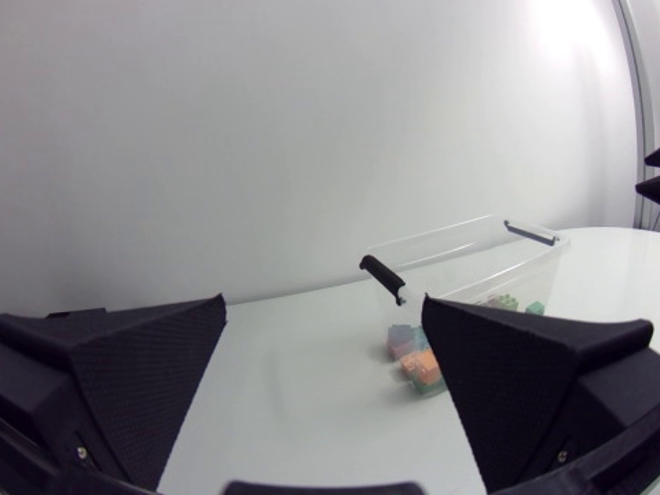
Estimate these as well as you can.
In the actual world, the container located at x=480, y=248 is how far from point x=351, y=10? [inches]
23
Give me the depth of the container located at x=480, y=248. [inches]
20
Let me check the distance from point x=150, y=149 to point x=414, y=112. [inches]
25
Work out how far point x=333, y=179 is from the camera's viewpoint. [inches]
27
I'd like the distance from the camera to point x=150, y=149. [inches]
24
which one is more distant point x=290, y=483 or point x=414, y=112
point x=414, y=112
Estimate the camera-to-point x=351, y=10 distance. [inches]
22
